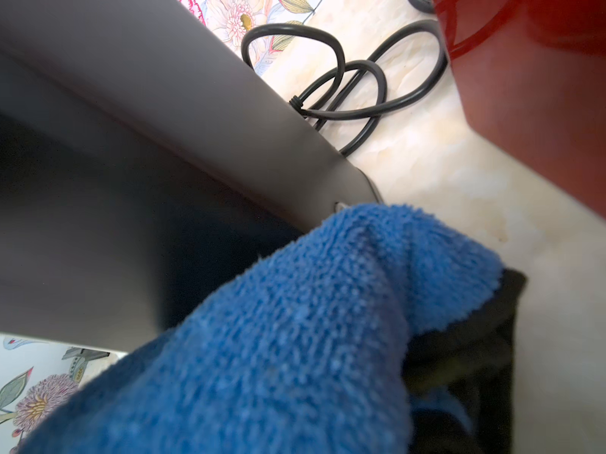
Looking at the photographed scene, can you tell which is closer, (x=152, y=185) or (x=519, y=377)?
(x=152, y=185)

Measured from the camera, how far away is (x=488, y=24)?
0.072m

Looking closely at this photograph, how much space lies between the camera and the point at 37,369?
0.503m

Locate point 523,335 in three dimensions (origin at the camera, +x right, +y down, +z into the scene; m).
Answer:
(0.076, 0.035, 0.088)

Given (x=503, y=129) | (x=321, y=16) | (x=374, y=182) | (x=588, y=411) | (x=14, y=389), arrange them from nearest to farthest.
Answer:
(x=588, y=411) < (x=503, y=129) < (x=374, y=182) < (x=321, y=16) < (x=14, y=389)

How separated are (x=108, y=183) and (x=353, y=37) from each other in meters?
0.287

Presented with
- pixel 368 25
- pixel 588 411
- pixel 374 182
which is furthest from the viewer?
pixel 368 25

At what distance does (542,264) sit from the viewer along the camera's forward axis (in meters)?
0.090

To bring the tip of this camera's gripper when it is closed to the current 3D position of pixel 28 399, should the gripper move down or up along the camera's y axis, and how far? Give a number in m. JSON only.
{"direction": "down", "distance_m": 0.247}

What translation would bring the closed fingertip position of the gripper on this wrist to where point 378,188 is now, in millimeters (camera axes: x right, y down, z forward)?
(45, -70, 62)

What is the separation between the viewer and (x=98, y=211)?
0.061 m

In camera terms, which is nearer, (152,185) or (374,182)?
(152,185)

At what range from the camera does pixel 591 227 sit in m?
0.084

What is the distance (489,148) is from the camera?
4.68 inches

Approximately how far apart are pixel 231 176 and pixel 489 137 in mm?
120

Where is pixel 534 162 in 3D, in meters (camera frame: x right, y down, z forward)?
(0.090, -0.023, 0.096)

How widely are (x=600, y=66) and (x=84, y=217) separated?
0.120 meters

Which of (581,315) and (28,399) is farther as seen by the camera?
(28,399)

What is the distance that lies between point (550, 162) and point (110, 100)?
133mm

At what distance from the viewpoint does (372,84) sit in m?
0.204

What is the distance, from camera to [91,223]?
63 millimetres

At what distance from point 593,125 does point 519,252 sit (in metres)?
0.048

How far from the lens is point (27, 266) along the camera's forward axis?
67 mm

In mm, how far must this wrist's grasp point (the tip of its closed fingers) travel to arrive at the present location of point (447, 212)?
90

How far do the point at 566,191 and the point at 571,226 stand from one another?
0.012m

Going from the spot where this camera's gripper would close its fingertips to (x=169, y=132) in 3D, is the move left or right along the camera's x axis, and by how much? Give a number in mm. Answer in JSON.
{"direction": "left", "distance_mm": 33}

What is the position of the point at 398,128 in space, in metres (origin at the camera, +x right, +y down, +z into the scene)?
(0.064, -0.061, 0.166)
